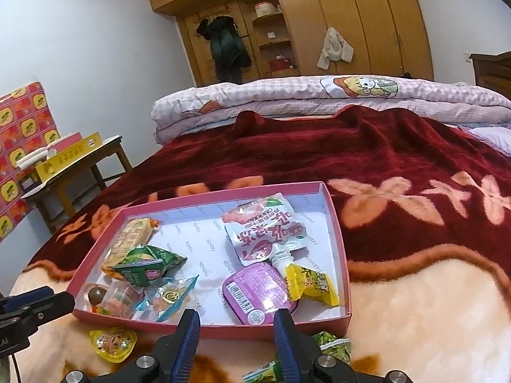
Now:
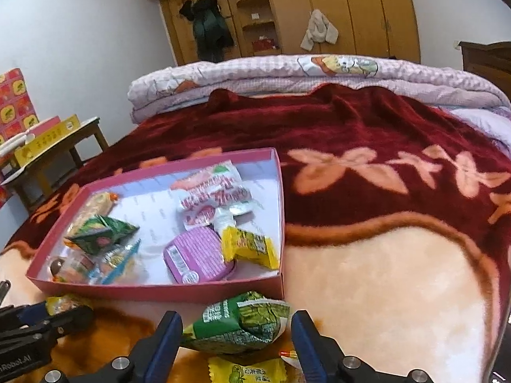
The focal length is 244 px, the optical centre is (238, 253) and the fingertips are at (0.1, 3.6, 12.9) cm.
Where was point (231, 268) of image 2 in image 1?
[295, 307]
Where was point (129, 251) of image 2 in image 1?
[185, 286]
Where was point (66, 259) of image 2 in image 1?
[108, 289]
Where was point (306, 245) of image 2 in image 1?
[361, 281]
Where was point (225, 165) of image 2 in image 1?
[277, 198]
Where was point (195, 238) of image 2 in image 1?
[256, 275]
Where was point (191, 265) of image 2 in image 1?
[255, 303]
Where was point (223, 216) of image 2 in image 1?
[281, 252]
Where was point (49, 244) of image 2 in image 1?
[85, 270]
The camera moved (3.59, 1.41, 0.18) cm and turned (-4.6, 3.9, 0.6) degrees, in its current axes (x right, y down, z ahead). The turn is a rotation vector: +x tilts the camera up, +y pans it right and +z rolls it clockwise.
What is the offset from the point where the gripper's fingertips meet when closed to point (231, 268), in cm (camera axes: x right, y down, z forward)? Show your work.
In image 1: (295, 307)
Lens distortion: small
Without the rotation = (295, 307) rotated by (4.6, -3.9, -0.6) degrees = (277, 286)
Shift in x = 277 - 231 = 46 px
Pixels from centre = 277 - 238 = 39 px
Depth = (focal length * move right - pixels from centre * move ahead) / shift = (244 * 3.59 - 39 * 0.18) / 46 = (875.96 - 7.02) / 46 = 868.94 / 46 = 18.9 cm
Right of the camera = (x - centre x) * depth / focal length = (231 - 238) * 18.9 / 244 = -0.5 cm
Down from the camera = (y - centre y) * depth / focal length = (268 - 253) * 18.9 / 244 = 1.2 cm
Offset = (right, down, depth) - fingertips = (-0.5, 1.2, 18.9) - (0.1, 3.6, 12.9) = (-0.6, -2.4, 6.0) cm
Would the fingertips close on that exact spot? no
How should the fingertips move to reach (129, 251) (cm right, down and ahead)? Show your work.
In image 1: (185, 286)
Lens distortion: too large to triangulate
Depth by eye ≈ 19.5 cm
Right of the camera ≈ -9.4 cm
Down from the camera ≈ -0.2 cm
Offset = (right, down, depth) - fingertips = (-9.4, -0.2, 19.5) - (0.1, 3.6, 12.9) = (-9.5, -3.8, 6.6) cm
Would the fingertips close on that exact spot? no
